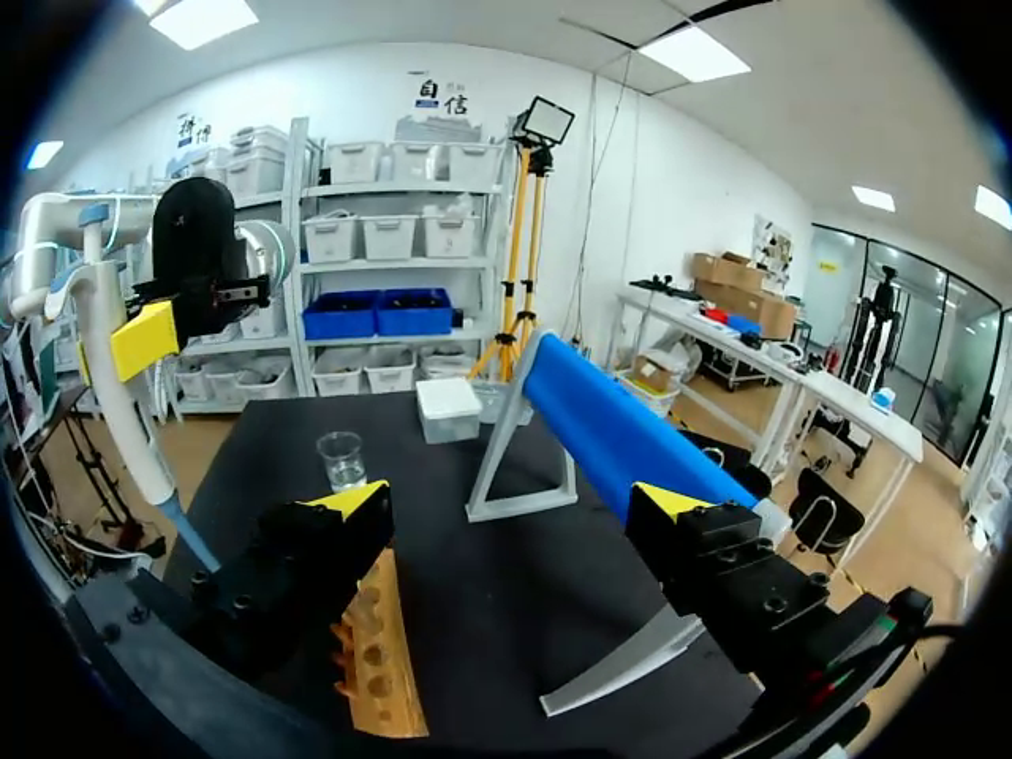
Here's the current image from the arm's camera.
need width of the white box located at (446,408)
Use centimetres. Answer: 11.1 centimetres.
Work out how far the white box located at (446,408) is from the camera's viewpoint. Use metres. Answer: 0.580 metres.
